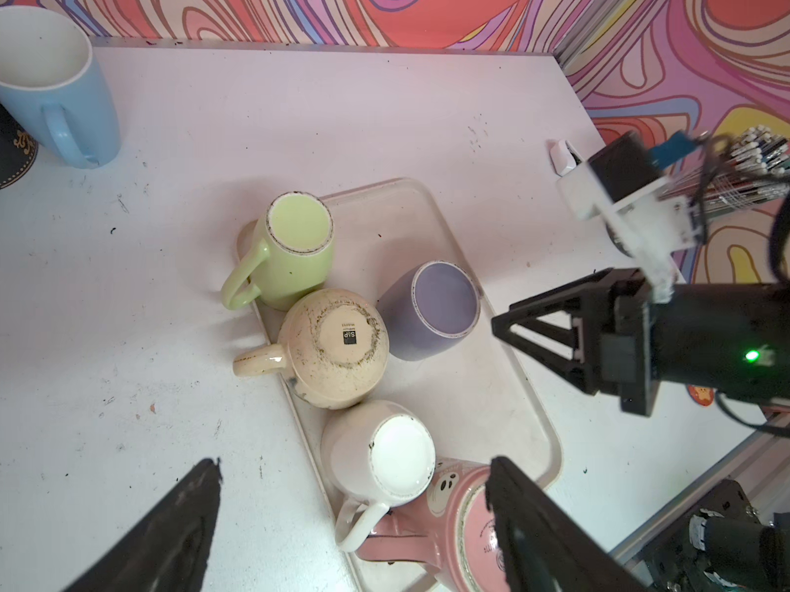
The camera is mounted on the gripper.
Which side of the blue mug at 27,50 needs a block so the lavender mug at 428,307 can't slide sideways into it, left or right, from the camera's view?
right
Quick one: tapping the pale mug at 287,262 to move it nearer the blue mug at 27,50. right or left side, as seen in the image?
right
Poking the lavender mug at 428,307 so it drifts toward the pale mug at 287,262: left or right side, as the camera sees it?
right
